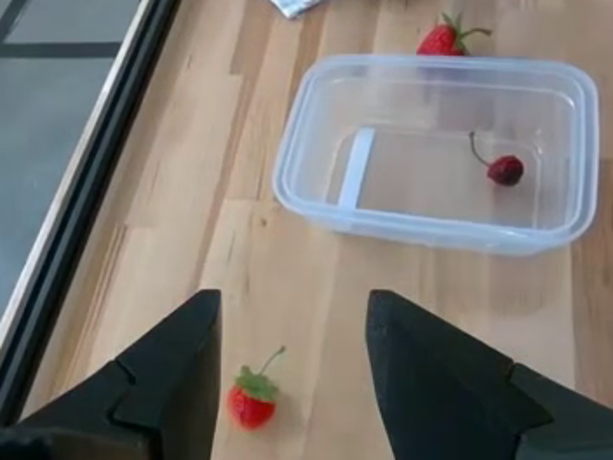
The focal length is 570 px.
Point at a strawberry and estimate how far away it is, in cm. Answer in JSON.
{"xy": [249, 399], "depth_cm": 31.5}
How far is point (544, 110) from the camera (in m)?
0.374
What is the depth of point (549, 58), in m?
0.393
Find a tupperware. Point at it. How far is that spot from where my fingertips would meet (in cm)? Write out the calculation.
Where the fingertips would meet: pixel (305, 320), depth ≈ 11.0 cm
Tupperware: pixel (441, 152), depth ≈ 37.8 cm
Ahead = object depth - fingertip depth = 37.8 - 11.0 = 26.8 cm
Right of the fingertips ≈ 11.6 cm
Down from the fingertips ≈ -6.5 cm
Straight-line distance = √(ahead² + right² + down²) = √(26.8² + 11.6² + (-6.5)²) = 29.9 cm
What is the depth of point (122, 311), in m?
0.377
